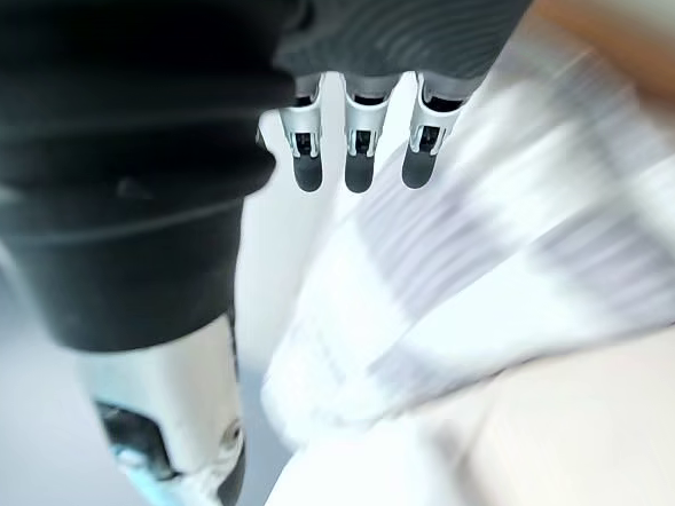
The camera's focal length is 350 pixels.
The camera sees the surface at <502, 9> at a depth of 0.066 m.
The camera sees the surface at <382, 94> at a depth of 0.137 m.
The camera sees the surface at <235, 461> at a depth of 0.080 m.
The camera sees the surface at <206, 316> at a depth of 0.062 m.
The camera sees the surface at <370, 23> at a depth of 0.063 m.
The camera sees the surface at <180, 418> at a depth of 0.065 m.
